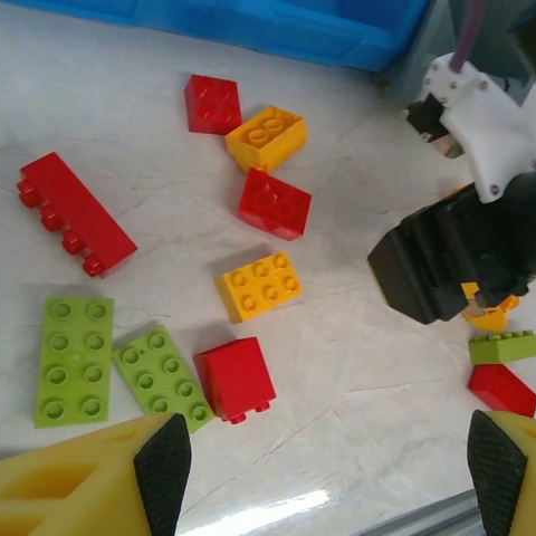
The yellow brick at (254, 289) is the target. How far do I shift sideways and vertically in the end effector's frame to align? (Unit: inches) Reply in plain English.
The sideways and vertical offset from the gripper's axis to the yellow brick at (254, 289) is 1.8 inches left and 2.4 inches down.
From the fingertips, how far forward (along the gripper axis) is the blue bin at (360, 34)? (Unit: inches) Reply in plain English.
The approach depth from the fingertips to the blue bin at (360, 34) is about 11.6 inches.
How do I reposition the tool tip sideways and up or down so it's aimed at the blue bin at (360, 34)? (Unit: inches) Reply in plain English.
For the TCP to aim directly at the blue bin at (360, 34), the required in-plane correction is 1.0 inches right and 3.4 inches up.
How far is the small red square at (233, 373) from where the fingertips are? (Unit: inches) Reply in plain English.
The distance from the fingertips to the small red square at (233, 373) is 6.5 inches.
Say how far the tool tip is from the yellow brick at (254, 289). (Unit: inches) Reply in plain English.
The yellow brick at (254, 289) lies roughly 7.5 inches from the fingertips.
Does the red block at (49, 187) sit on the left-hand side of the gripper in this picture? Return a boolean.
True
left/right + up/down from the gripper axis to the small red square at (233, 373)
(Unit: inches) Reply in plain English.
To center the small red square at (233, 373) on the tool axis, the gripper moves 2.0 inches left and 3.5 inches down.
